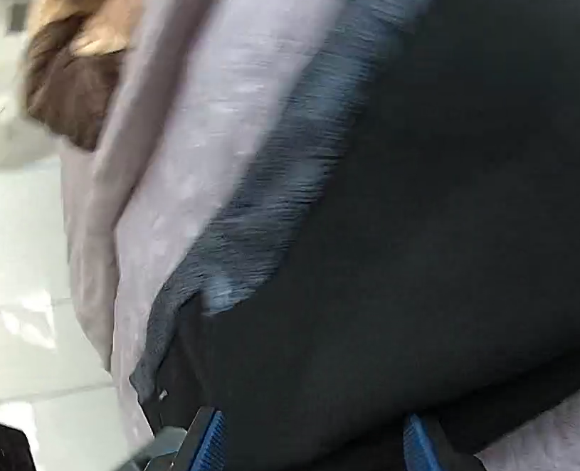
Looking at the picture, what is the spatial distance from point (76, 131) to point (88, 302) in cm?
30.2

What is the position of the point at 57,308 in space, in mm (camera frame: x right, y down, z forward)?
(-898, 248, 1500)

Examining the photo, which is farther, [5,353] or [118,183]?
[5,353]

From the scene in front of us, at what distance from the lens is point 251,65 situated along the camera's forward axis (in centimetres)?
25.7

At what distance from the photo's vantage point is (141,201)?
17.82 inches

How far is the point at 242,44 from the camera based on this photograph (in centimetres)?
26.8

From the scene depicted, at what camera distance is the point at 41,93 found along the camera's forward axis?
43.9 cm

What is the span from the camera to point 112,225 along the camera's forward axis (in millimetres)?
505

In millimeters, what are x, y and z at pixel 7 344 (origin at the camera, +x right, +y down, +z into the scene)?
(-1046, 351, 1331)

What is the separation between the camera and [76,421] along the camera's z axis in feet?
4.34

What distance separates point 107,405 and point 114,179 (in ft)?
4.15

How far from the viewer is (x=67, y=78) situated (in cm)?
42.3

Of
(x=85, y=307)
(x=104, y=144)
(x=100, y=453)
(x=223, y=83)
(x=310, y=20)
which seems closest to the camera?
(x=310, y=20)

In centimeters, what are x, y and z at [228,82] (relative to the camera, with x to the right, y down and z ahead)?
(-4.2, -10.4, 28.4)

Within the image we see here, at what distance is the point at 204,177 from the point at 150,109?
0.12 meters

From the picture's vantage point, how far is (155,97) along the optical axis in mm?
370

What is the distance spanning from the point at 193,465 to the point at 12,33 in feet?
6.64

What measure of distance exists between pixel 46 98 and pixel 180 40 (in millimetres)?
224

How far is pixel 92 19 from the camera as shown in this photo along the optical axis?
0.40 metres

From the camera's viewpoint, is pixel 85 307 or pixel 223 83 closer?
pixel 223 83

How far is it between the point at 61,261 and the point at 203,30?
1.56m

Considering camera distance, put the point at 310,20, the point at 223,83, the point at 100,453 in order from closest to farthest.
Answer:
the point at 310,20, the point at 223,83, the point at 100,453

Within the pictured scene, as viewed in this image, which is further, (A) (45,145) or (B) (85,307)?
(A) (45,145)
